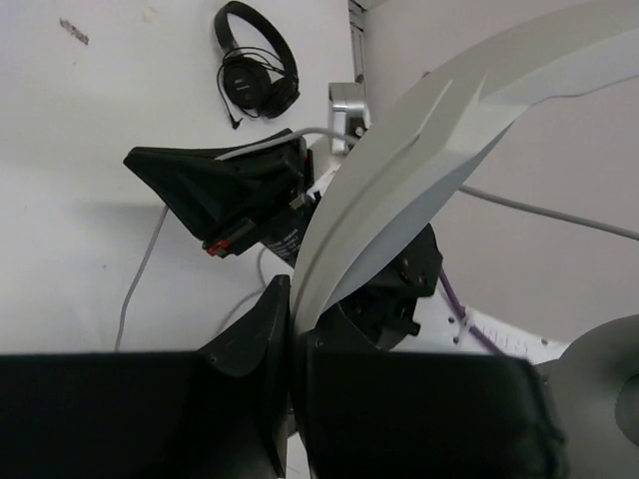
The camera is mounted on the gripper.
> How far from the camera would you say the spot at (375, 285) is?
around 31.3 cm
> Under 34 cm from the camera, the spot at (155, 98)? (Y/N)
N
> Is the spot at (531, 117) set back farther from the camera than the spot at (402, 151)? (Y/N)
Y
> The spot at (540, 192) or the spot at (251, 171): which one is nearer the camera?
the spot at (251, 171)
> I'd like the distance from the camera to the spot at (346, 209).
around 8.8 cm
